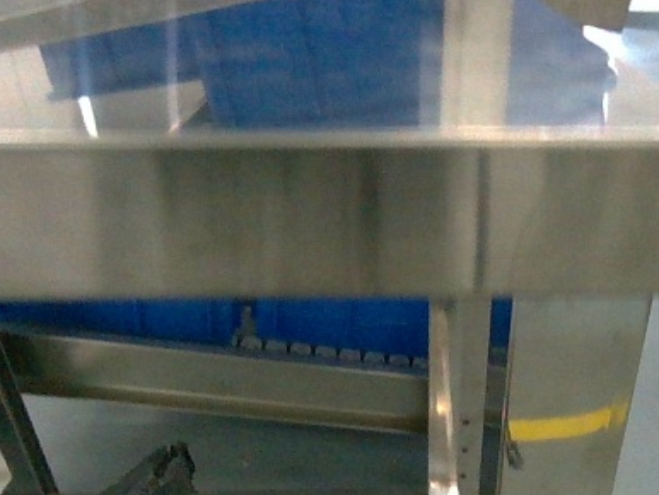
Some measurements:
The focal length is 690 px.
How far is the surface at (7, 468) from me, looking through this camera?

0.914 m

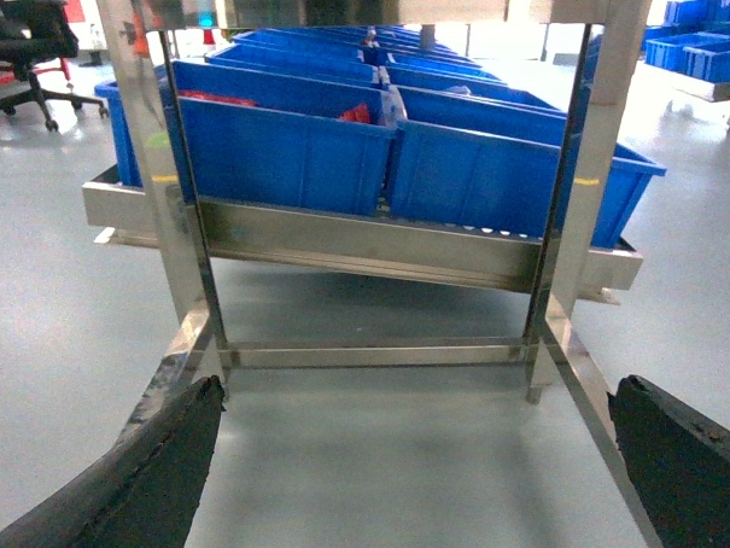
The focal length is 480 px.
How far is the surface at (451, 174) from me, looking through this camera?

0.847 m

